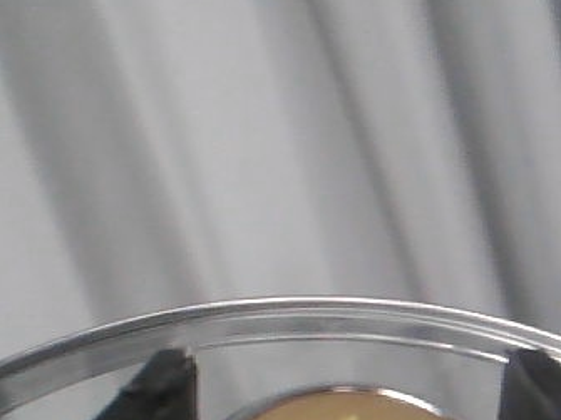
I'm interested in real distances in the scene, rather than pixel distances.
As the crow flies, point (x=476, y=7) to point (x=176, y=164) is 276 millimetres.
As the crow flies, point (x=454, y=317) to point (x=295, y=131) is 354 millimetres.
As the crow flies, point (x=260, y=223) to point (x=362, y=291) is 96 millimetres.
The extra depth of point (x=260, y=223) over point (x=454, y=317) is 361 millimetres.
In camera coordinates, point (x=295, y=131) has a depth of 578 millimetres.
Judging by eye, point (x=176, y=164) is 594 millimetres from the camera.
